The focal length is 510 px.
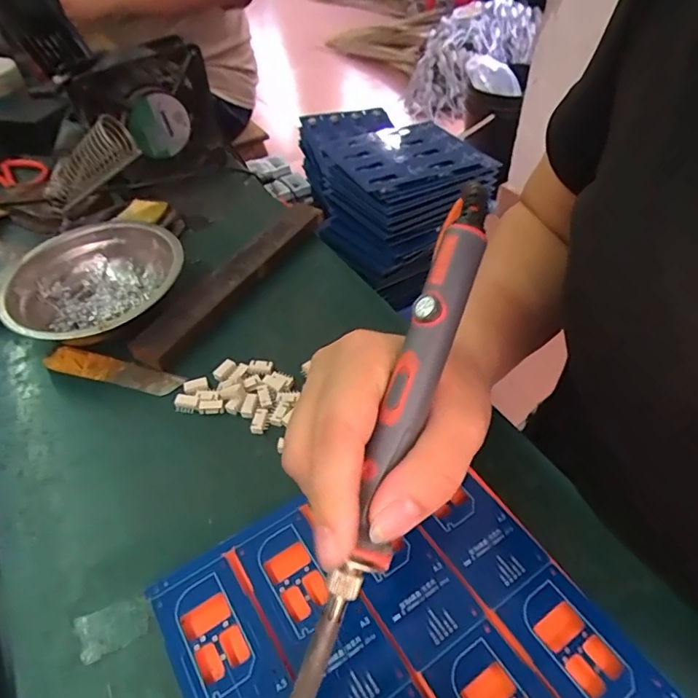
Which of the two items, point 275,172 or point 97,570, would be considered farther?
point 275,172

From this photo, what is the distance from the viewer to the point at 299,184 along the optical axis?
1.004 meters

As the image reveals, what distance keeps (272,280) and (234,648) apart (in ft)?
0.886

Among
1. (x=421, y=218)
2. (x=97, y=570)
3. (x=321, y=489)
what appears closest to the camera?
(x=321, y=489)

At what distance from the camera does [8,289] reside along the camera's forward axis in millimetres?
364

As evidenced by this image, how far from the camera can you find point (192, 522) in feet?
0.911

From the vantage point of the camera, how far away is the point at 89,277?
416 mm

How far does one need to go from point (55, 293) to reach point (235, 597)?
0.293 metres

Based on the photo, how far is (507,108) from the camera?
181.2 centimetres

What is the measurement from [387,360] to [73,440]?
229 millimetres

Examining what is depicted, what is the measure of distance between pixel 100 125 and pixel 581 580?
44.6 centimetres

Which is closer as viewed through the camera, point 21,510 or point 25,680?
point 25,680

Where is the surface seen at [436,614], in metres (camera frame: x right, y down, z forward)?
(0.038, 0.114, 0.219)

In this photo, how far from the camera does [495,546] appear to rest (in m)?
0.238

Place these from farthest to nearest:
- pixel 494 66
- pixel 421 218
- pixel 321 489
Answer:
pixel 494 66 → pixel 421 218 → pixel 321 489

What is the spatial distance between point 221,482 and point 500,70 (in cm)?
187.2

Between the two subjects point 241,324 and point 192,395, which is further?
point 241,324

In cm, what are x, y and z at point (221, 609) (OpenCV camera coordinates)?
(-5.6, 11.4, 22.3)

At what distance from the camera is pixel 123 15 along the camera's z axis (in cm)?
99.7

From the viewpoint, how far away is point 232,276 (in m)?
0.399

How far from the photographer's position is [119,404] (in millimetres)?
337

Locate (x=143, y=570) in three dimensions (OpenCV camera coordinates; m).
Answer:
(-0.105, 0.113, 0.260)

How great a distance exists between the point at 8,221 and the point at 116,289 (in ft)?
0.629
